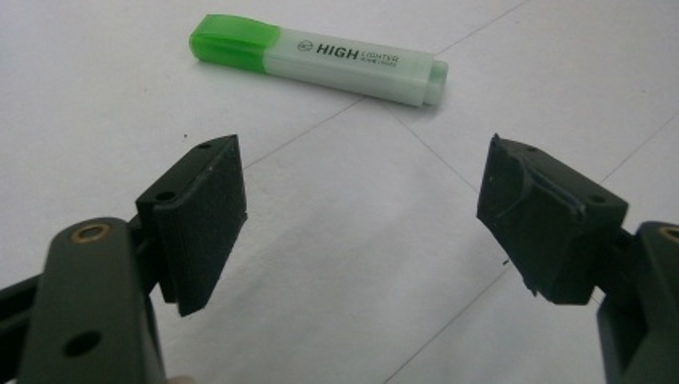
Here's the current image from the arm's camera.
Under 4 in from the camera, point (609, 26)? no
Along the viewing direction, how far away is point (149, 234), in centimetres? 7.6 cm
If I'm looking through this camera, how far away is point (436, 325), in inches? 4.5 in
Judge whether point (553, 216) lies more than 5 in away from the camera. no
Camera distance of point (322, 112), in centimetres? 15.7 cm
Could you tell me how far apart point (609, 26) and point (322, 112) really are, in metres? 0.156 m
